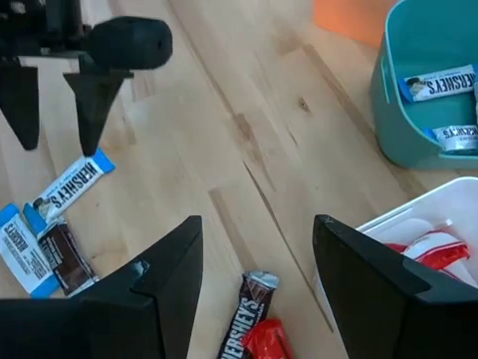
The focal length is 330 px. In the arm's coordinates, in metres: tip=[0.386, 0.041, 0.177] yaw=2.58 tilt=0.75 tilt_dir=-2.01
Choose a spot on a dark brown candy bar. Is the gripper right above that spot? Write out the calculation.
Dark brown candy bar: pixel (259, 287)
Going straight down, the gripper lands at: (271, 278)
Gap right in the picture ≈ -0.010 m
Gap up in the picture ≈ -0.008 m
Picture right, in the arm's axes = (cos(yaw), sin(yaw)) = (cos(2.58), sin(2.58)) = (-0.846, 0.533)
Picture up, in the arm's axes = (-sin(yaw), cos(yaw)) = (-0.533, -0.846)
Move = gap right × picture right + gap up × picture up = -0.010 × (-0.846, 0.533) + (-0.008) × (-0.533, -0.846) = (0.013, 0.001) m
Target = tip + move = (0.386, 0.041) + (0.013, 0.001) = (0.399, 0.042) m
Length of the move = √(0.013² + 0.001²) = 0.013 m
Lined up (within 0.02 m)? 0.013 < 0.02, so yes
